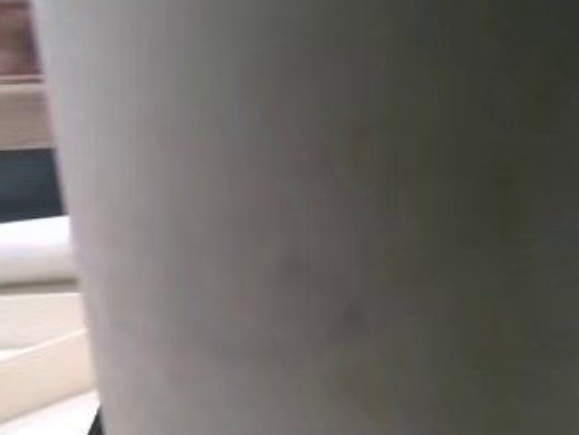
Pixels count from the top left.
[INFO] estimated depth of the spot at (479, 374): 46mm
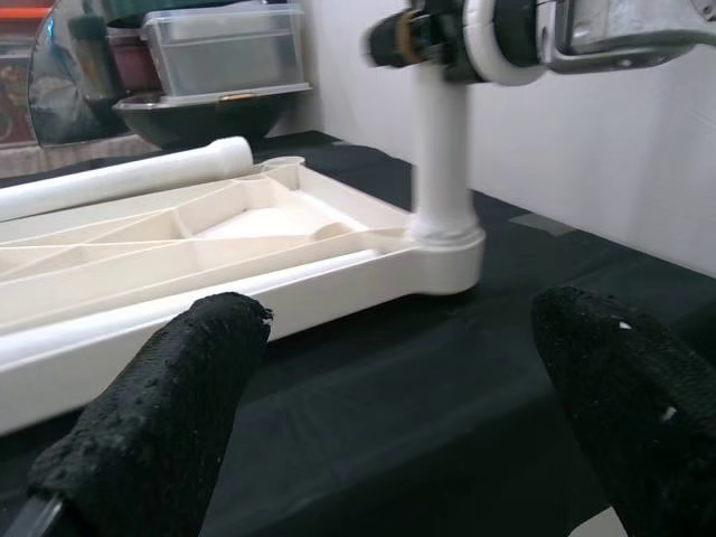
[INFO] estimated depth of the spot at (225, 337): 82mm
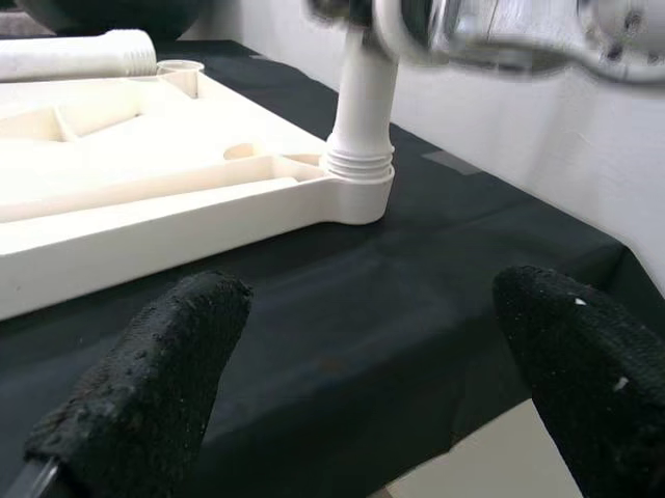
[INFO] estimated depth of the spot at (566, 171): 381mm
